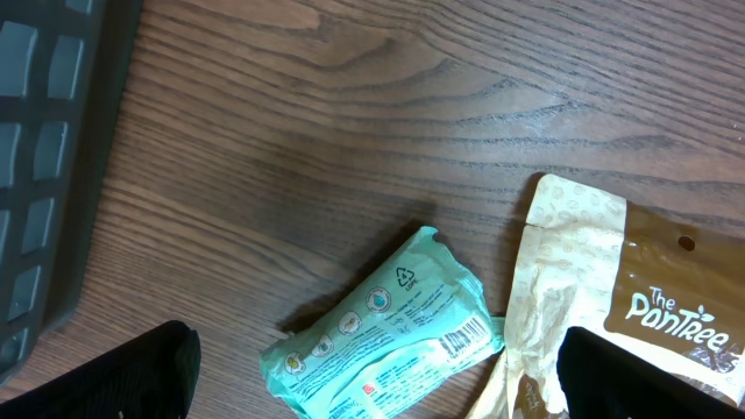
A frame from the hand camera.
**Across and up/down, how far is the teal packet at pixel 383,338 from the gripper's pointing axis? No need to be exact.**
Right by 6 mm, down by 73 mm.

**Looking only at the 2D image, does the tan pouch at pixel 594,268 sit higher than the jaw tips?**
Yes.

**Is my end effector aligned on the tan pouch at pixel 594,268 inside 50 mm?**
No.

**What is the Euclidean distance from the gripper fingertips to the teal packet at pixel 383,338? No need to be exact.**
Around 106 mm.

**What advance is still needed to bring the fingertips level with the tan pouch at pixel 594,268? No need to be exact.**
Around 74 mm.

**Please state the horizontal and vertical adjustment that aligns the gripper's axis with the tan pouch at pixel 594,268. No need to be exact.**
Right by 102 mm, down by 28 mm.

